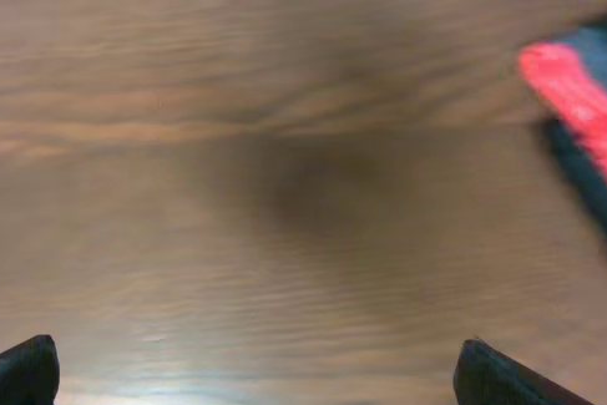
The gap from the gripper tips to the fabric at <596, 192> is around 30.8 cm.
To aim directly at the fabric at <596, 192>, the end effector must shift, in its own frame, down.
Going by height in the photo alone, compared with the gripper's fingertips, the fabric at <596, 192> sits higher.
